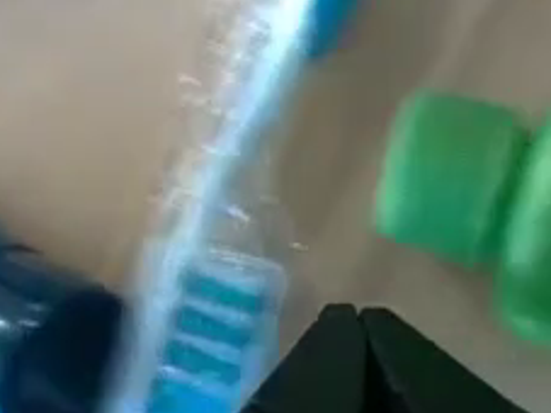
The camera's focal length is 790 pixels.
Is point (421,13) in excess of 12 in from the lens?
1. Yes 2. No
2
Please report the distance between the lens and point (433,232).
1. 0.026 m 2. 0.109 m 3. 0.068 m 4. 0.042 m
2
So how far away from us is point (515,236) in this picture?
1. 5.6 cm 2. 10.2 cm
2
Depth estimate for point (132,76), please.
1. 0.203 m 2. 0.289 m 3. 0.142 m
3
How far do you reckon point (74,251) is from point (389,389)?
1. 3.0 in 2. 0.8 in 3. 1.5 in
1
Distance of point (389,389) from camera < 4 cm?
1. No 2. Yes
1
